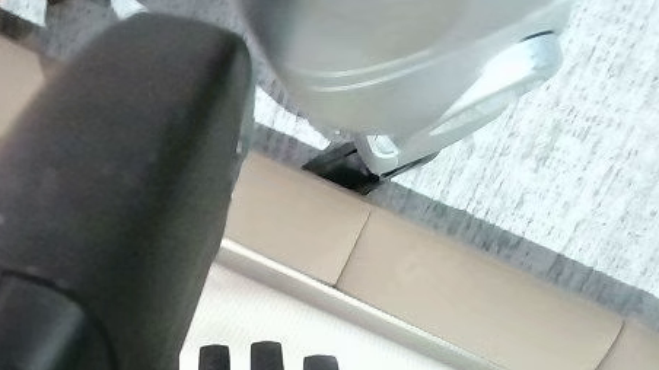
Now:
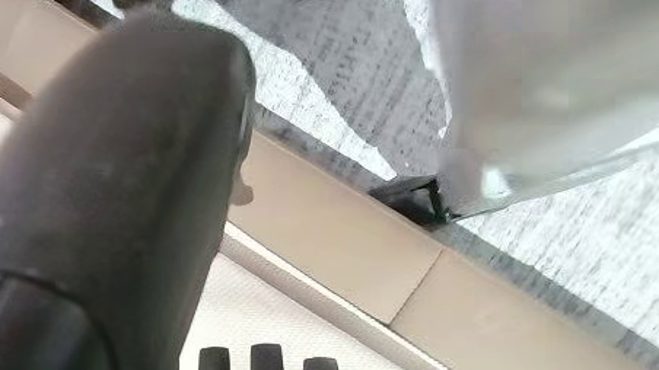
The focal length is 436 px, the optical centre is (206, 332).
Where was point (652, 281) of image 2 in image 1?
[572, 207]
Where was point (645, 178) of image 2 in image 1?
[552, 113]
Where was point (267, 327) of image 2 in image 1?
[224, 304]
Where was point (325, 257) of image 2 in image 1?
[271, 232]
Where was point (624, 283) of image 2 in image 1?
[548, 212]
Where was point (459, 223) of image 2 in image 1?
[394, 180]
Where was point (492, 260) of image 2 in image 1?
[427, 210]
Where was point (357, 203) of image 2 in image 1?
[291, 178]
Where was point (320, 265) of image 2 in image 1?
[267, 240]
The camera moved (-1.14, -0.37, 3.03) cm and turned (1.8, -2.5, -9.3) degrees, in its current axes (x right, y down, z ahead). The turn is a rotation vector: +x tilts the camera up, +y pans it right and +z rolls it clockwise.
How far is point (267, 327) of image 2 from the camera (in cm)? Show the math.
Same point in image 1: (224, 304)
Lens distortion: small
With the camera's turn undone = (224, 304) rotated by (-1.8, 2.5, 9.3) degrees = (246, 322)
Parallax in x = 246 - 267 = -21 px
Pixels from centre = 246 - 206 = 40 px
Depth = (focal length × move right - pixels from centre × move ahead) / parallax = (436 × (-1.14) - 40 × 3.03) / (-21) = (-497.04 - 121.2) / (-21) = -618.24 / (-21) = 29.4 cm
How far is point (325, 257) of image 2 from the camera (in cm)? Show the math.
Same point in image 1: (271, 232)
Lens distortion: small
With the camera's turn undone = (271, 232) rotated by (-1.8, 2.5, 9.3) degrees = (304, 259)
Parallax in x = 304 - 325 = -21 px
Pixels from centre = 304 - 206 = 98 px
Depth = (focal length × move right - pixels from centre × move ahead) / parallax = (436 × (-1.14) - 98 × 3.03) / (-21) = (-497.04 - 296.94) / (-21) = -793.98 / (-21) = 37.8 cm
